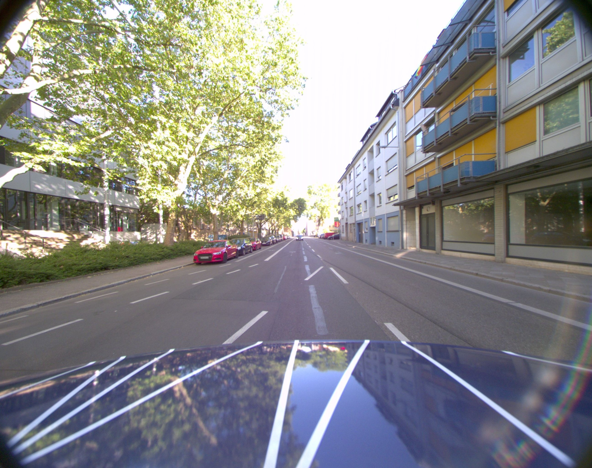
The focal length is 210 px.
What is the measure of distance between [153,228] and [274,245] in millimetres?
22434

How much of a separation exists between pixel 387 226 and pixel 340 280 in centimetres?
1531

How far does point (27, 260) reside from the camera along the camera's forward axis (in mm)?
7935

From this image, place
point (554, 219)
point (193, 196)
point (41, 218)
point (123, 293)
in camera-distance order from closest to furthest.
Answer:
point (123, 293)
point (554, 219)
point (41, 218)
point (193, 196)

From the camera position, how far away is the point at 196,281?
27.1 ft

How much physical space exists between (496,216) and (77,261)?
18.2 m

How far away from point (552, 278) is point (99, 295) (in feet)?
48.5

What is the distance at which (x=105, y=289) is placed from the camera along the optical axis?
7.19m

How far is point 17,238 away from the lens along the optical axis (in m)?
12.4

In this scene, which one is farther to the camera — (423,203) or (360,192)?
(360,192)

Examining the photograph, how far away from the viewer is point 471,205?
37.9 ft

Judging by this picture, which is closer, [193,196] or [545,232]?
[545,232]

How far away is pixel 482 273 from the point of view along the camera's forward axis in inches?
311

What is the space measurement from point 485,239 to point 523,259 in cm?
533

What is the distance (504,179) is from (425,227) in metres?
6.75

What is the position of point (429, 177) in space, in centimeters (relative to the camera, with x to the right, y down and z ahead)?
(734, -324, 1153)

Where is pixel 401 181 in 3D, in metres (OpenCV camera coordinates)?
(8.77, -4.62, 17.40)

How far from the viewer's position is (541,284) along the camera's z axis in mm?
6123

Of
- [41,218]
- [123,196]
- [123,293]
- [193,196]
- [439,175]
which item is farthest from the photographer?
[193,196]

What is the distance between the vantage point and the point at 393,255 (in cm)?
1465

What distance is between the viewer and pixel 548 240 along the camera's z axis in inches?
500

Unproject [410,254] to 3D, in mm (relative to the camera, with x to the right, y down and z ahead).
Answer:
(7945, 1261, 14625)

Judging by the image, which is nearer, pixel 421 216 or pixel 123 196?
pixel 421 216
